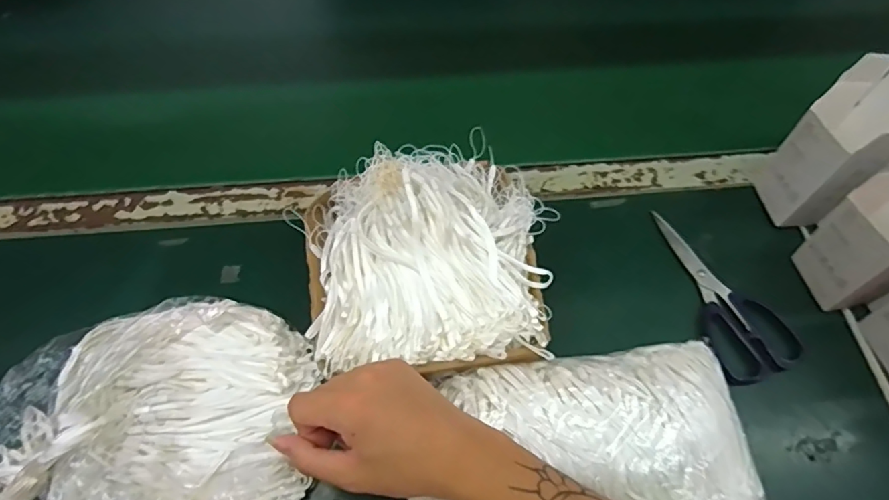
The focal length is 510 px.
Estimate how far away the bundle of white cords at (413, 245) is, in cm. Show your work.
Edges: (318, 274), (551, 274)
Physical span ≈ 20.0 cm
Span in pixels = 551 - 318 = 233 px
Depth = focal length · physical span / span in pixels = 510 · 20.0 / 233 = 43.8 cm
